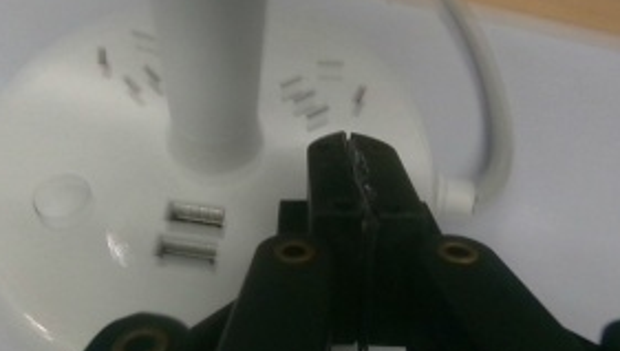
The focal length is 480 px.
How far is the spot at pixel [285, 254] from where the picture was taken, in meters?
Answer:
Close to 0.073 meters.
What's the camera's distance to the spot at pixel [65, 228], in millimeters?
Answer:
Somewhere near 105 millimeters.
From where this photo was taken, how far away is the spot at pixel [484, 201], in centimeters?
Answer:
Its depth is about 14.4 centimeters.
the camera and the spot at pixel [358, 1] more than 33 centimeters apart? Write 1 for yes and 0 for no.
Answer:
0
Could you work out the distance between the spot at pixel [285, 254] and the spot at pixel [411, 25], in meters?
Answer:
Somewhere around 0.162 meters.
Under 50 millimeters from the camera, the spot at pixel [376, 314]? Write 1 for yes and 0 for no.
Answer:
0
